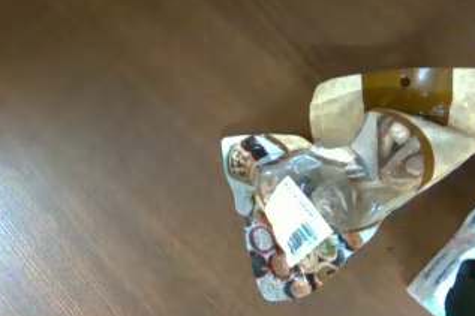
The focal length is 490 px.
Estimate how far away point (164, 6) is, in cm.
44.6
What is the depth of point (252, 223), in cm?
35.3
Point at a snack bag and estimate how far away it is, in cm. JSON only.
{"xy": [402, 120], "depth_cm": 35.1}
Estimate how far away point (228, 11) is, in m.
0.436
